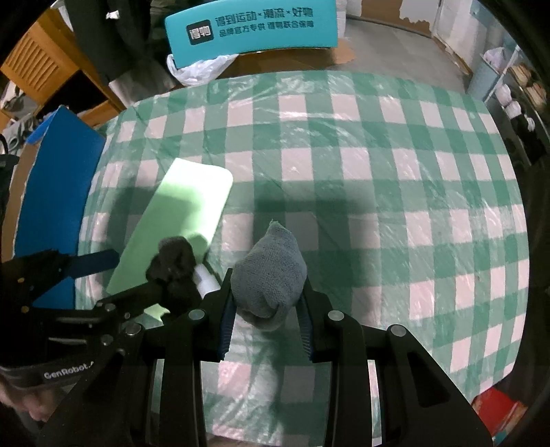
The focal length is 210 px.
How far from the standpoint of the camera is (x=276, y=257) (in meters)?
0.092

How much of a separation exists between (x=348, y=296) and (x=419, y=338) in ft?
0.291

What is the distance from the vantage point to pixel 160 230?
20.0cm

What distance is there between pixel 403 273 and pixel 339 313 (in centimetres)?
12.7

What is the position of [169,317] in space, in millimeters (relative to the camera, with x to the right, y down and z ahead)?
(-81, 79, 151)

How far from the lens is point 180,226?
0.655 feet

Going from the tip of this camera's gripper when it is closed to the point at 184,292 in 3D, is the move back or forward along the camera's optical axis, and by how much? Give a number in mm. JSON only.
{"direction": "forward", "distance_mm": 27}

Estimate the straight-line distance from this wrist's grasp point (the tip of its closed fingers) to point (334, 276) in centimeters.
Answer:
7.3

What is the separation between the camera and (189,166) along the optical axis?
0.215m

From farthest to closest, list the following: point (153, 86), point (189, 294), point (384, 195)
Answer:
point (153, 86)
point (384, 195)
point (189, 294)

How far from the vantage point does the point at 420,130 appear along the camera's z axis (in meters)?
0.180

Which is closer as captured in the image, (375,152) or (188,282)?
(188,282)

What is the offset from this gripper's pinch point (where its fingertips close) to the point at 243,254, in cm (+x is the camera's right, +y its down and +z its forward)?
(-2.2, -0.7, 5.9)

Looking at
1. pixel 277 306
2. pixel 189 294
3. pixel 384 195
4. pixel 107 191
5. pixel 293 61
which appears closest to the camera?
pixel 277 306

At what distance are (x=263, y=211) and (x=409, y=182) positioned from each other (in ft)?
0.498

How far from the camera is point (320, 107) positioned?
20.3 cm

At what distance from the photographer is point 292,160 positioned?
0.202 m

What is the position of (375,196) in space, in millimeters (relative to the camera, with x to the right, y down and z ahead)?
(103, -24, 182)

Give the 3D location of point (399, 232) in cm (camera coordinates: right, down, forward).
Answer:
(12.4, 0.9, 17.0)

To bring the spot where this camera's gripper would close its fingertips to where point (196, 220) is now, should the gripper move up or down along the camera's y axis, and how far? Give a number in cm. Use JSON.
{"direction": "up", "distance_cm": 3.8}

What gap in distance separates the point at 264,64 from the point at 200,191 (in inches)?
14.17

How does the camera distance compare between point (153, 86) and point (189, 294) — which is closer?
point (189, 294)

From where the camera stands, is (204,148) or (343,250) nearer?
(343,250)

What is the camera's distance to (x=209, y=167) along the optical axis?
21.2 centimetres

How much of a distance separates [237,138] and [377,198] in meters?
0.156

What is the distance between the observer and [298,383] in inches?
5.54

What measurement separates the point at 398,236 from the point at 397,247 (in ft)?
0.036
